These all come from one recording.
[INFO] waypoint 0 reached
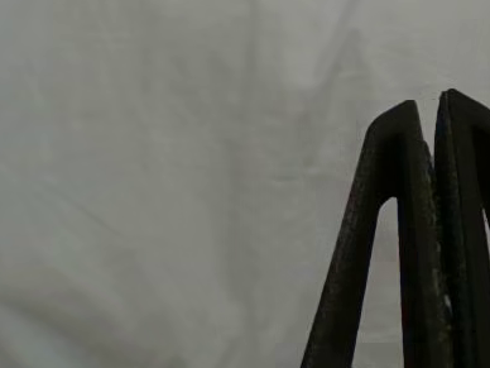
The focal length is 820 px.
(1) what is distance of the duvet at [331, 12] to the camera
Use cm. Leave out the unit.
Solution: 47
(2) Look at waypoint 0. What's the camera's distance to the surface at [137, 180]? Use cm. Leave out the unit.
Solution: 50
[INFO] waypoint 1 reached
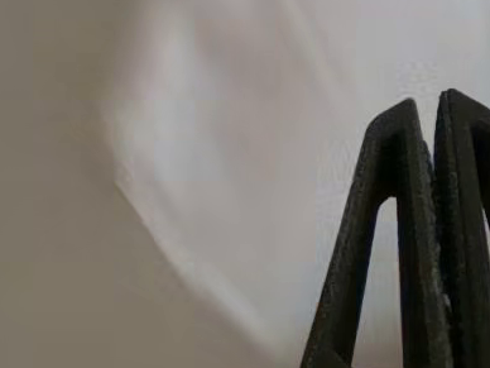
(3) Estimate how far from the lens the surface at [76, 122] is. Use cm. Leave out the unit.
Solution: 81
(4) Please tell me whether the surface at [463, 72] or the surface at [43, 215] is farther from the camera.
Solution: surface at [43, 215]
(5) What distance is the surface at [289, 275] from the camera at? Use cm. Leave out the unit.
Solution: 31
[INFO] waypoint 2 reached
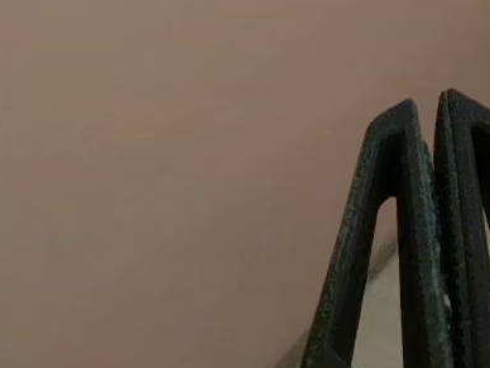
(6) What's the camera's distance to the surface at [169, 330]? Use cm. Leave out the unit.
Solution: 93
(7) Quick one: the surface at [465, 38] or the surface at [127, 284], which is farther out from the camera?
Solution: surface at [465, 38]
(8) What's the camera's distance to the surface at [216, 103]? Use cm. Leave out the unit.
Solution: 85
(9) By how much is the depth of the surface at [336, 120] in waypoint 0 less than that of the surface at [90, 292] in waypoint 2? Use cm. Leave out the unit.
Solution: 32
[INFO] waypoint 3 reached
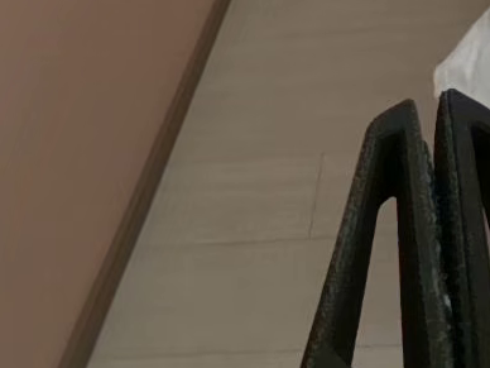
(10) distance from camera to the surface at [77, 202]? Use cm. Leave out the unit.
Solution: 110
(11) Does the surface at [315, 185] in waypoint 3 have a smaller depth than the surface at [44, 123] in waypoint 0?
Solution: no
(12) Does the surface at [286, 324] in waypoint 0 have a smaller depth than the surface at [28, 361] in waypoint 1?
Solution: yes
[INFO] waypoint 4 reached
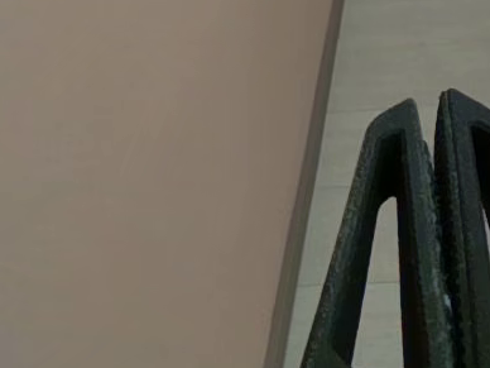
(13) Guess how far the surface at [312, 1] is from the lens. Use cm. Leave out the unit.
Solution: 138
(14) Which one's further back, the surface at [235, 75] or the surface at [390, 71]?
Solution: surface at [390, 71]
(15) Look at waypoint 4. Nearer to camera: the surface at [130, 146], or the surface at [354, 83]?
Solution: surface at [130, 146]
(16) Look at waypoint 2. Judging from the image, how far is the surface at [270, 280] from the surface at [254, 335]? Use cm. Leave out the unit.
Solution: 8
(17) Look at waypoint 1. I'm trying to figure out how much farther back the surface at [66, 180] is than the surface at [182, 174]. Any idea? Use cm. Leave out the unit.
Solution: 47
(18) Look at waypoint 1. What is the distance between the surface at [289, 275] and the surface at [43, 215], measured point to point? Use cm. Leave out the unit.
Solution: 53
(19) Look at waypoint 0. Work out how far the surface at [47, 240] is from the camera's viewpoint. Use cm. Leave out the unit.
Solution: 51
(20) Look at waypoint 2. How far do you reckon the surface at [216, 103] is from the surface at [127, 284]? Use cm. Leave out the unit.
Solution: 20
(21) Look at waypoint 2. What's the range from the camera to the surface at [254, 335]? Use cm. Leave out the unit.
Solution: 111
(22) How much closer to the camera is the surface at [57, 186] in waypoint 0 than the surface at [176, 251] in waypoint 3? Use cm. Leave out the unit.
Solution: 69
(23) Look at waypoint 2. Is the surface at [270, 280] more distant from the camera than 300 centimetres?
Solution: no
